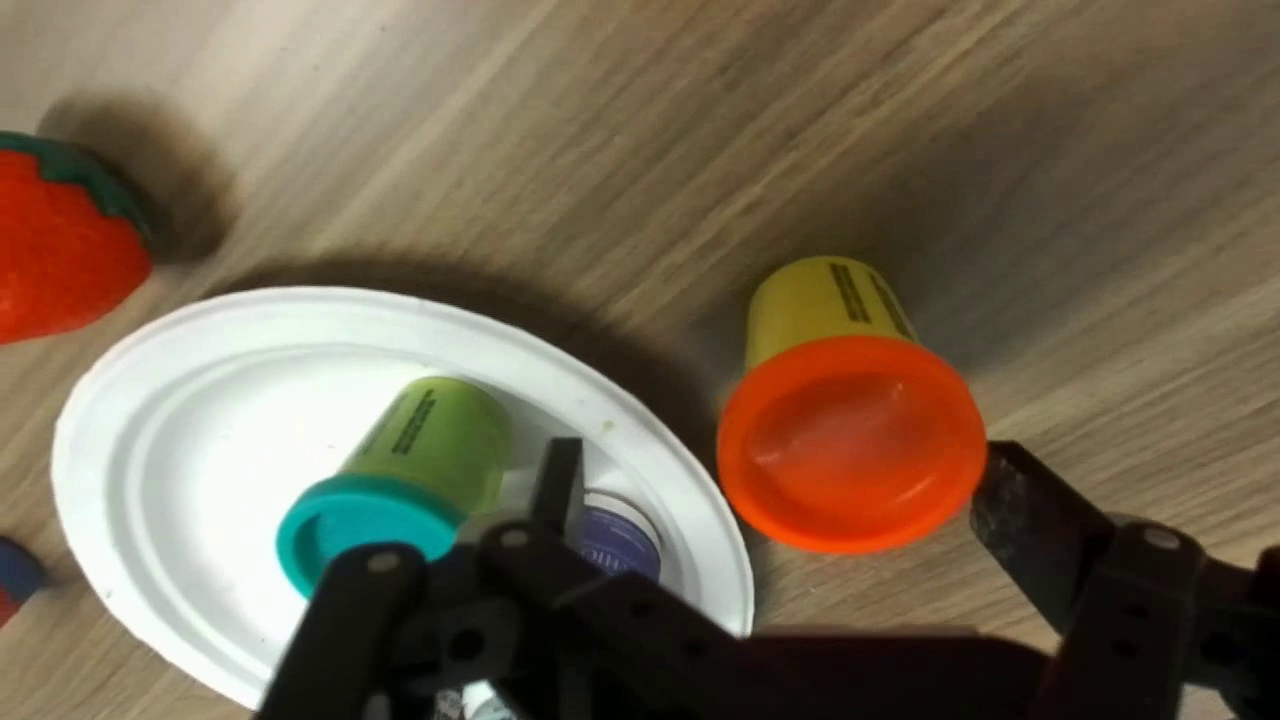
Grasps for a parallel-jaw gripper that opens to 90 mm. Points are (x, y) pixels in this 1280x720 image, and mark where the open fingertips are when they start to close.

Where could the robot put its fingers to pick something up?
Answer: [[673, 401], [999, 346]]

